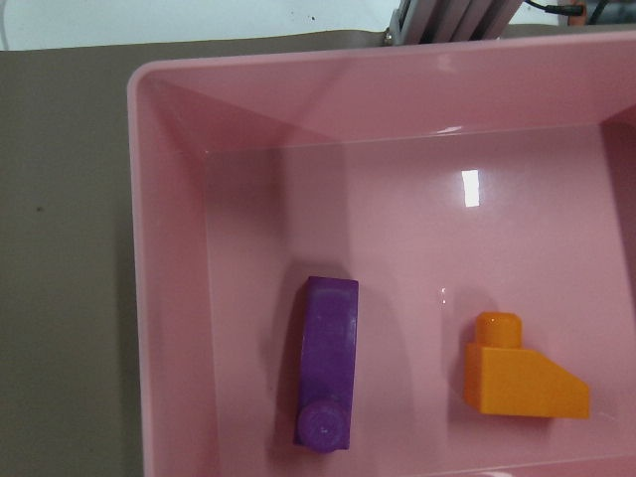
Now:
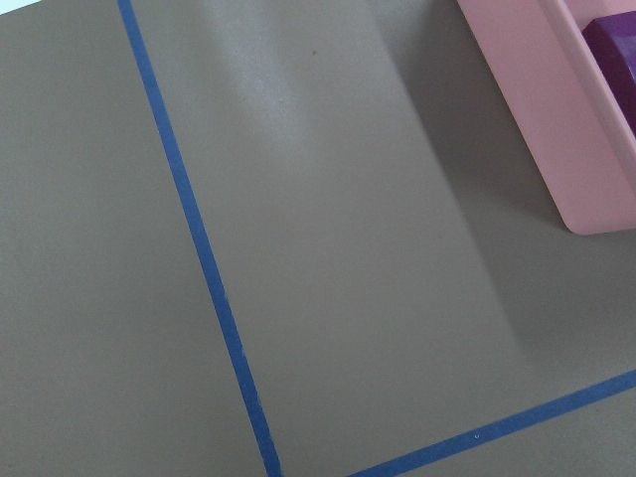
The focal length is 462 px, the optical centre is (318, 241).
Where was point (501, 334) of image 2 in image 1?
out of view
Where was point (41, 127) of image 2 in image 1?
out of view
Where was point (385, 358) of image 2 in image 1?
out of view
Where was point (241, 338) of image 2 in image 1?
out of view
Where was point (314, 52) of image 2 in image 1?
[44, 209]
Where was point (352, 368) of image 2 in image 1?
out of view
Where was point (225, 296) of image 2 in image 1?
out of view
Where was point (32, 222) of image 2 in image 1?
out of view
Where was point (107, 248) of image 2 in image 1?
out of view
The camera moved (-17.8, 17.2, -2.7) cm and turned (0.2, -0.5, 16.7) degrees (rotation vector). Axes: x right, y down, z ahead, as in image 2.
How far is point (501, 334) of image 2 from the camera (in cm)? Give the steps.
In image 1: out of view, so can't triangulate
Depth by eye ≈ 30.8 cm
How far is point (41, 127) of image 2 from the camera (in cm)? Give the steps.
In image 1: out of view, so can't triangulate
Depth by eye ≈ 34.0 cm
